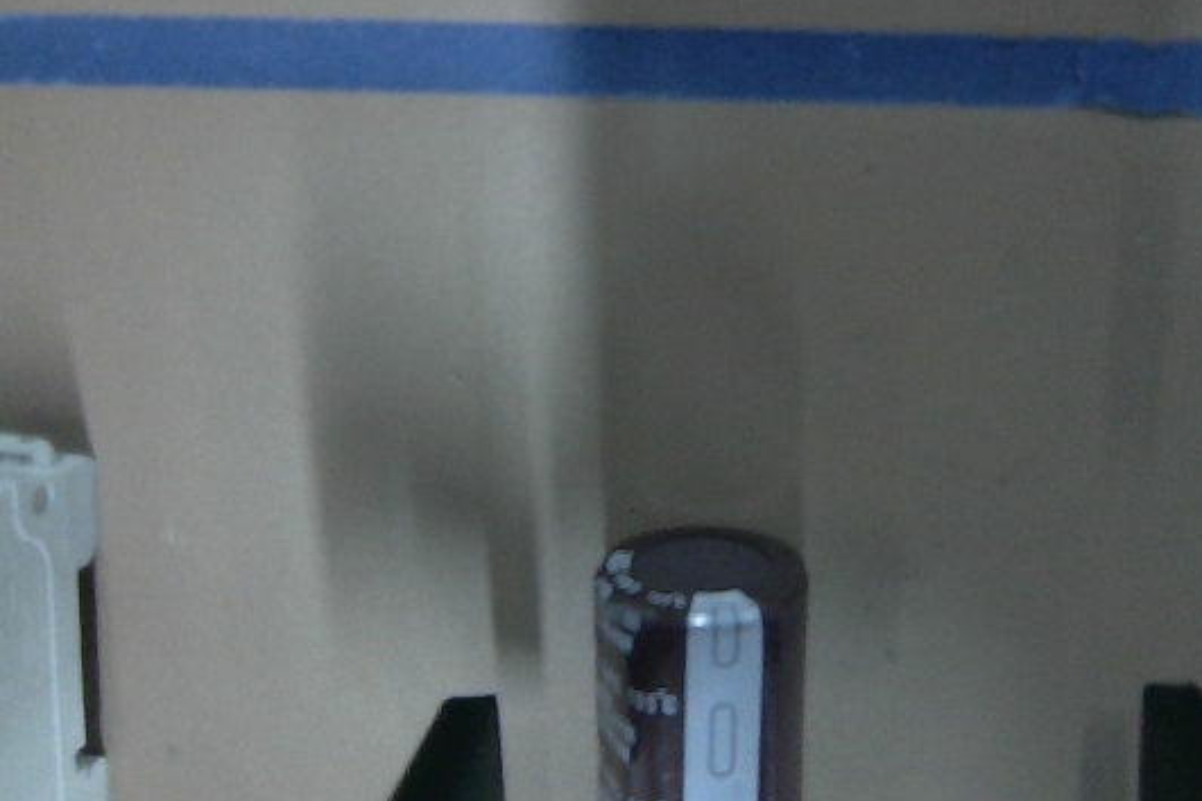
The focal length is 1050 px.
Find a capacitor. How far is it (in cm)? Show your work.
Pixel: (702, 605)
Opposite edges: (598, 702), (802, 702)
Apparent size = 802 - 598 = 204 px
True size ≈ 2.8 cm
Distance = focal length × true size / apparent size = 1050 × 2.8 / 204 = 14.4 cm
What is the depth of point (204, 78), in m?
0.150
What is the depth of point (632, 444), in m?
0.160
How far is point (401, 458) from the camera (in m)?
0.162
